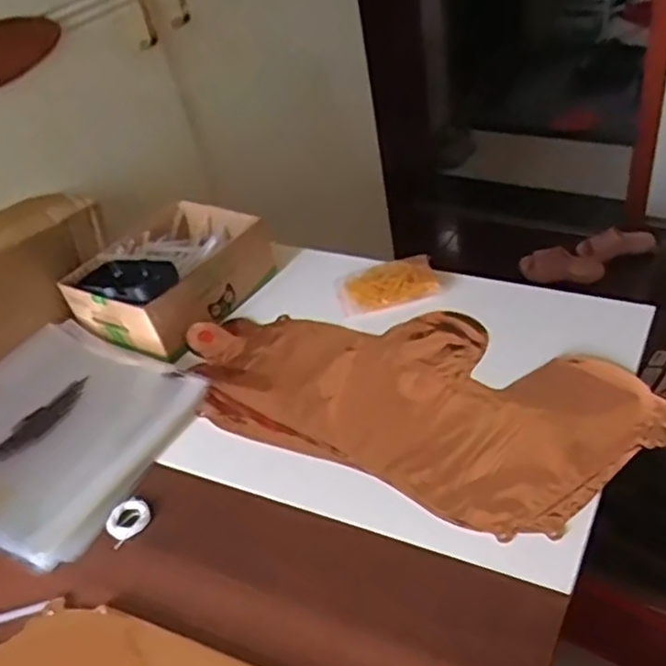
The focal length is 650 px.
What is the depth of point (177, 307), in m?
0.668
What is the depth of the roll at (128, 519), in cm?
52.7
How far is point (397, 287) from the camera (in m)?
0.699
